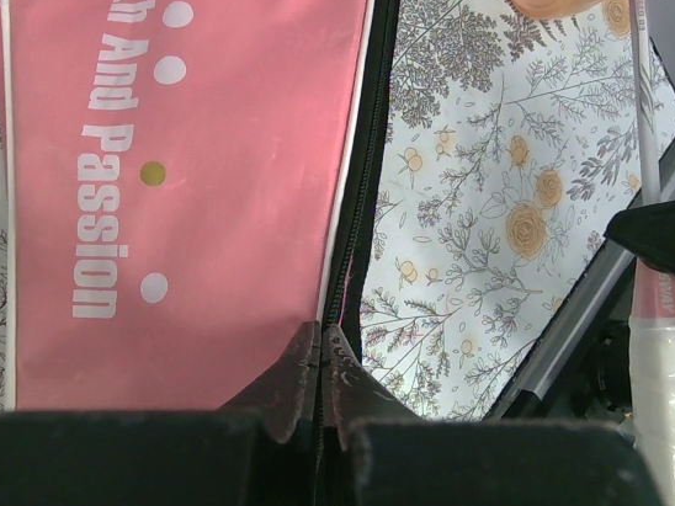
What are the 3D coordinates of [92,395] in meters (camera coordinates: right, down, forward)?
(-0.082, 0.048, 0.157)

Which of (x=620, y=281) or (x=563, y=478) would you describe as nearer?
(x=563, y=478)

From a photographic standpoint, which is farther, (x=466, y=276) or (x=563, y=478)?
(x=466, y=276)

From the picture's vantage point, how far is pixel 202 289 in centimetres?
15.4

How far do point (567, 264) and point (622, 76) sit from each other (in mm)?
173

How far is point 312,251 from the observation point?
0.155 m

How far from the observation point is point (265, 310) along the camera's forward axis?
0.152m

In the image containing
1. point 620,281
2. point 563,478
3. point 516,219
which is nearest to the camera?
point 563,478

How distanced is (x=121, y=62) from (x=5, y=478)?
168mm

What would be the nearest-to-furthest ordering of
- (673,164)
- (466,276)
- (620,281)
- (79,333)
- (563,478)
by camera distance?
(563,478)
(79,333)
(466,276)
(620,281)
(673,164)

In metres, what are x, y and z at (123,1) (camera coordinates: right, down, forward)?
(-0.077, -0.091, 0.174)

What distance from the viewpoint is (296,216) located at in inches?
6.18

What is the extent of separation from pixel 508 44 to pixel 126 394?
33.1cm

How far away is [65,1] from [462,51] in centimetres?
24.0

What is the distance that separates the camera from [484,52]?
1.096ft

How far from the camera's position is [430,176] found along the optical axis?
0.306 metres

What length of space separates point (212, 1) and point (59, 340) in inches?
5.09

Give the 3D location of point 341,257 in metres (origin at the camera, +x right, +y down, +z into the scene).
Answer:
(0.001, 0.002, 0.156)

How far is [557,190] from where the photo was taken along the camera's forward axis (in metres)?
0.363

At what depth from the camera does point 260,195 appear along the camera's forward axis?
15.8 cm

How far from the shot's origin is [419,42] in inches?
12.10

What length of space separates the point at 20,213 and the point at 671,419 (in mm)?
265

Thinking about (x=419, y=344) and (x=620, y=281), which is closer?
(x=419, y=344)
